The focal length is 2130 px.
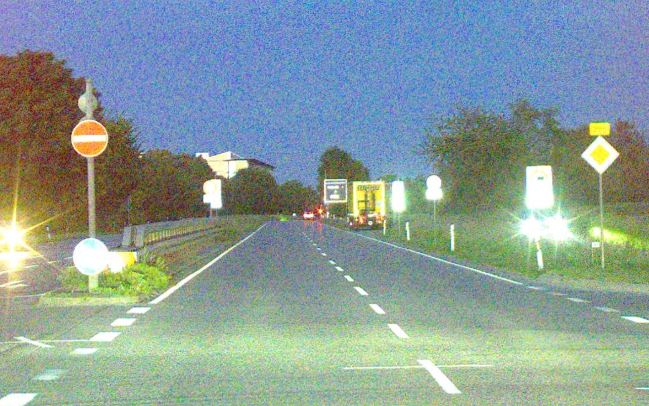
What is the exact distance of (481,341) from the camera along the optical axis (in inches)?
991

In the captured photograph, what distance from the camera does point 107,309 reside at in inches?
1233

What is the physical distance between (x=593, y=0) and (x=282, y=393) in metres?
28.8

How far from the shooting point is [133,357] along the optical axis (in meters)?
22.4

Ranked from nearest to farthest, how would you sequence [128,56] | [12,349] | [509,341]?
[12,349], [509,341], [128,56]

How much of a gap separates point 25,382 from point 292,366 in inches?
116

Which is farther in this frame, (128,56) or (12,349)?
(128,56)

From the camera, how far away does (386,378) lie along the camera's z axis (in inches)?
773

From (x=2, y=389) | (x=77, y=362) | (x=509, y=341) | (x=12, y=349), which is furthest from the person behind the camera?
(x=509, y=341)

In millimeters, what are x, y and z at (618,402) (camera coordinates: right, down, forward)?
(2374, 1597, 17223)

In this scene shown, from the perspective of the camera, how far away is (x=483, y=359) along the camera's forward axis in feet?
71.2

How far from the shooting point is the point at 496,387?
18.7 m

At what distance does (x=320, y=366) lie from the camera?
2088 centimetres

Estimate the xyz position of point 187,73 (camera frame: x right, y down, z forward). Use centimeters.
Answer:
(-227, -213, 3535)

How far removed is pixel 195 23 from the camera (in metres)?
35.0

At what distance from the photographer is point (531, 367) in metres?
21.0

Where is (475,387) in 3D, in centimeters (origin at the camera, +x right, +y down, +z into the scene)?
(131, 160, 1856)

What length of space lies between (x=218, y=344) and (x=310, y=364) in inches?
130

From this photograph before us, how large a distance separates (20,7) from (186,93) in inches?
120

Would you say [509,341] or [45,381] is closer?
[45,381]

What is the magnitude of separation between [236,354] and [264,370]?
6.86 ft

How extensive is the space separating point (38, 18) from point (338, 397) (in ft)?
60.2
